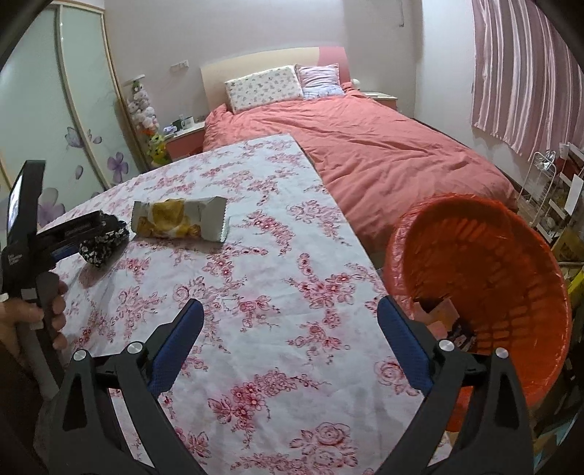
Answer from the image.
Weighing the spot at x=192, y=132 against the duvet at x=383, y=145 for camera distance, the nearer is the duvet at x=383, y=145.
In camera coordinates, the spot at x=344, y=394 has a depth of 10.9 centimeters.
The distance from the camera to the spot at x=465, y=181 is 66.4 centimeters.
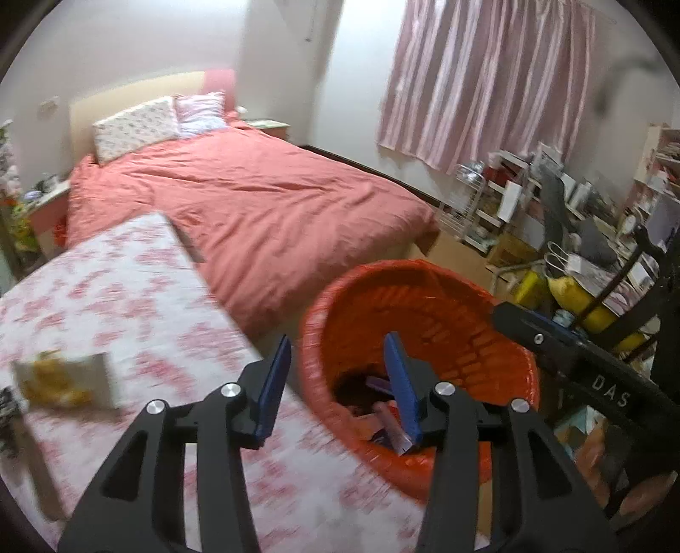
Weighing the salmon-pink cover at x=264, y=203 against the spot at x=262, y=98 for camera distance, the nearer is the salmon-pink cover at x=264, y=203.
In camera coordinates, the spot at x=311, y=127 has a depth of 275.7 centimeters.
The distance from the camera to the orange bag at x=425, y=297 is 34.0 centimeters.
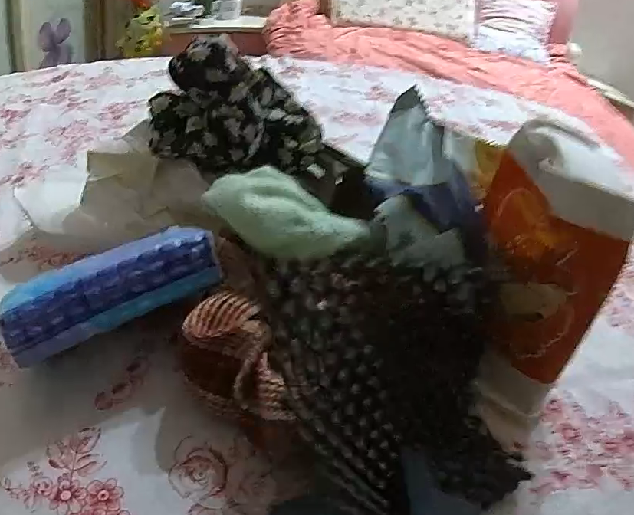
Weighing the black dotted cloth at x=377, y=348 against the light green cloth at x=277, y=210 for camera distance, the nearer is the black dotted cloth.
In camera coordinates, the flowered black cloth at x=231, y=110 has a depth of 17.0 centimeters.
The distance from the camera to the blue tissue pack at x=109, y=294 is 12.8 centimeters.
